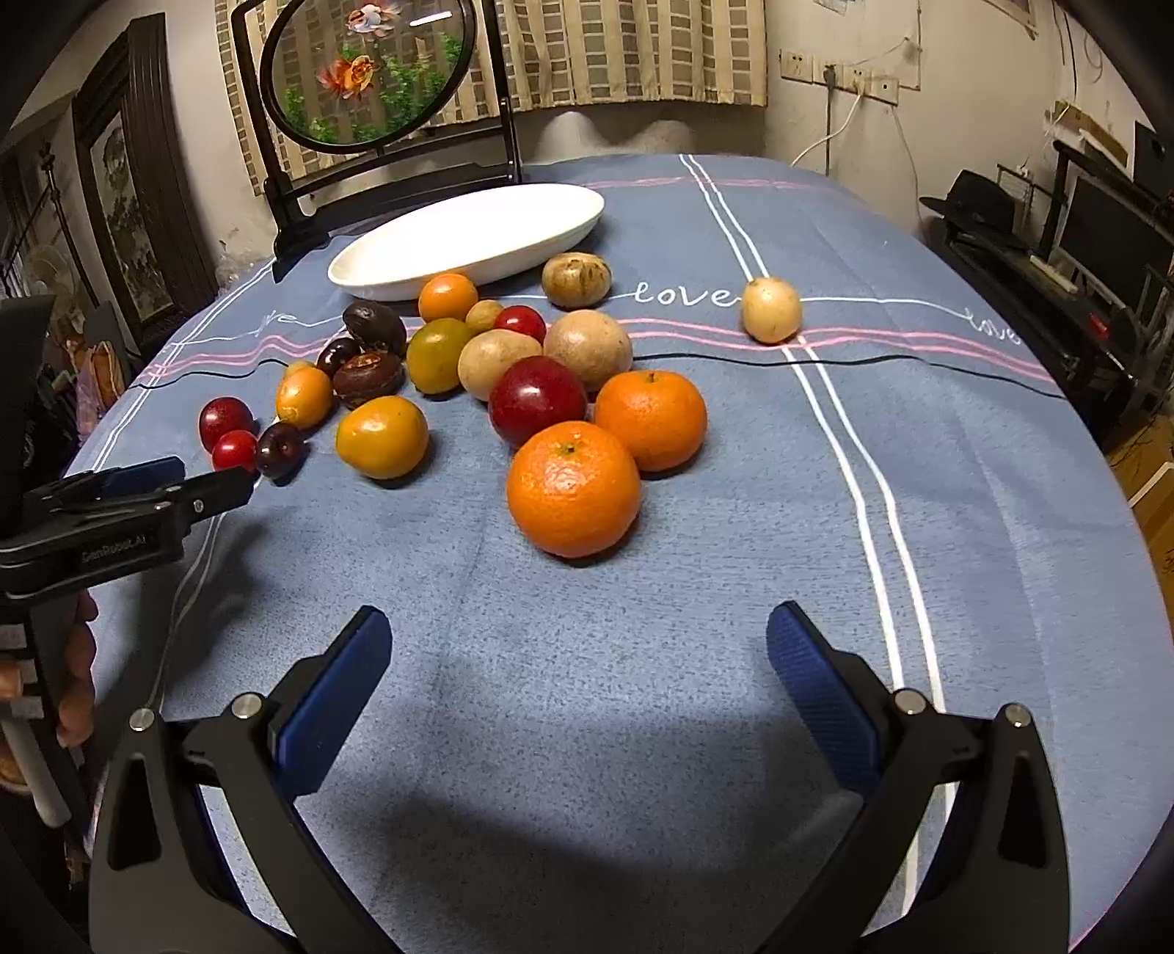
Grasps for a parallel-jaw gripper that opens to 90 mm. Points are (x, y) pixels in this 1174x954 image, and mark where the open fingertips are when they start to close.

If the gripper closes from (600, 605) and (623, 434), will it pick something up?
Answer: No

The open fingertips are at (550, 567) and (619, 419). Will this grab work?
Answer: No

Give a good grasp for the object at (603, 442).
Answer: [[484, 525], [668, 489]]

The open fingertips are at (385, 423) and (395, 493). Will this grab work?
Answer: Yes

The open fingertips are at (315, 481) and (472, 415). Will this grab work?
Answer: Yes

